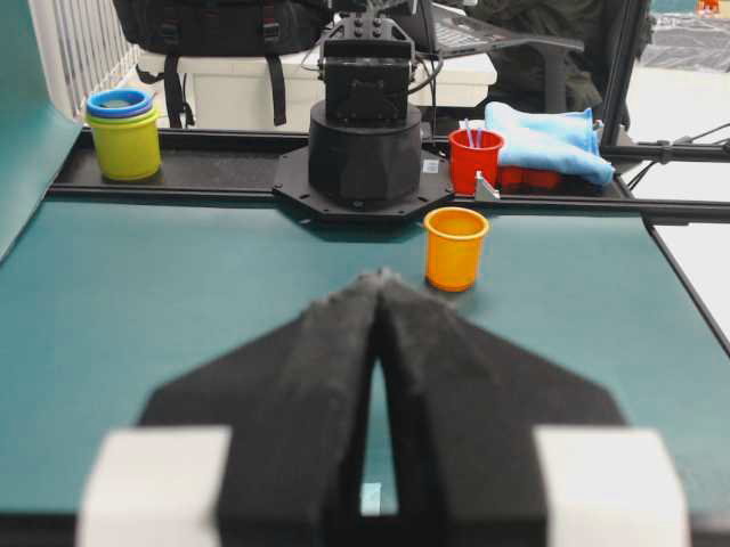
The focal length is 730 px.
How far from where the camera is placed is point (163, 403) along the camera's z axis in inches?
3.71

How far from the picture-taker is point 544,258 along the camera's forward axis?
0.731 meters

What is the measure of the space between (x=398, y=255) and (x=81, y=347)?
0.311 metres

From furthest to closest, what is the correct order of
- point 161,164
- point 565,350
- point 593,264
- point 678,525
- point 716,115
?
point 716,115 > point 161,164 > point 593,264 > point 565,350 > point 678,525

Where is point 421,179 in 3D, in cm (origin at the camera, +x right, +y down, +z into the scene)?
(7.9, -10.1, 82.5)

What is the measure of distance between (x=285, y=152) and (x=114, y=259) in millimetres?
313

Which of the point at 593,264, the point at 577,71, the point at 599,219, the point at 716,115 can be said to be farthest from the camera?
the point at 716,115

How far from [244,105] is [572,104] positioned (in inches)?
37.34

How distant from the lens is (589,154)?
87.7cm

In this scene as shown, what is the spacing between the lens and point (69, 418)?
9.1cm

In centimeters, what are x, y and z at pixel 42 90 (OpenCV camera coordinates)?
(-37.3, -21.4, 87.1)

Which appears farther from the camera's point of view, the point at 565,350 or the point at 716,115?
the point at 716,115

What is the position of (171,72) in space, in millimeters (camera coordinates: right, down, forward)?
(-415, -450, 1665)

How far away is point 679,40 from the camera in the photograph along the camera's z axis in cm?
400.3

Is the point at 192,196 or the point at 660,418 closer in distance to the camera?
the point at 660,418

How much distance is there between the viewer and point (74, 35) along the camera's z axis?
266.9 cm

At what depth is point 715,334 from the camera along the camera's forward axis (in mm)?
628

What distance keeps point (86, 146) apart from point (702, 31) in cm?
395.7

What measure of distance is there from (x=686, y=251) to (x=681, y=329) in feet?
0.487

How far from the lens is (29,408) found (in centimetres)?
9.2

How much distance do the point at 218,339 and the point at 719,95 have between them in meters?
3.558

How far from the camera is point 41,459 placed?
0.090 metres

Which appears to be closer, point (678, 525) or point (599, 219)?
point (678, 525)
